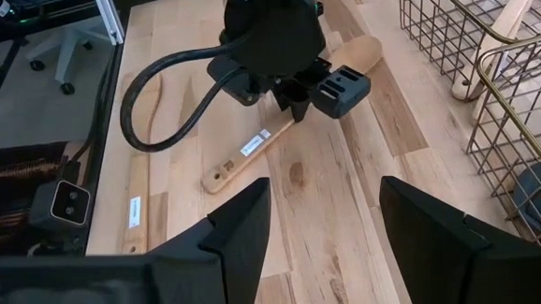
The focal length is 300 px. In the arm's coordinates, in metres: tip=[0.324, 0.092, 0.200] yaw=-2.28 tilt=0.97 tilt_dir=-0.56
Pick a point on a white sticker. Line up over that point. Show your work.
White sticker: pixel (256, 140)
Where the gripper would land: (360, 279)
Error right in the picture: about -0.108 m
Error up in the picture: about 0.158 m
Picture right, in the arm's axes = (cos(yaw), sin(yaw)) = (cos(-2.28), sin(-2.28)) = (-0.651, -0.759)
Picture up, in the arm's axes = (-sin(yaw), cos(yaw)) = (0.759, -0.651)
Move = error right * picture right + error up * picture up = -0.108 * (-0.651, -0.759) + 0.158 * (0.759, -0.651) = (0.190, -0.021) m
Target = tip + move = (0.324, 0.092) + (0.190, -0.021) = (0.514, 0.071) m
Distance to move = sqrt(0.190^2 + (-0.021)^2) = 0.191 m
Lined up already (within 0.02 m)? 0.191 >= 0.02, so no
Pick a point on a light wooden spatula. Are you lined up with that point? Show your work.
Light wooden spatula: pixel (519, 9)
Where the gripper would land: (360, 279)
Error right in the picture: about 0.226 m
Error up in the picture: about 0.290 m
Picture right, in the arm's axes = (cos(yaw), sin(yaw)) = (cos(-2.28), sin(-2.28)) = (-0.651, -0.759)
Picture up, in the arm's axes = (-sin(yaw), cos(yaw)) = (0.759, -0.651)
Move = error right * picture right + error up * picture up = 0.226 * (-0.651, -0.759) + 0.290 * (0.759, -0.651) = (0.073, -0.360) m
Target = tip + move = (0.324, 0.092) + (0.073, -0.360) = (0.397, -0.268) m
Distance to move = sqrt(0.073^2 + (-0.360)^2) = 0.367 m
Lined up (within 0.02 m)? 0.367 >= 0.02, so no
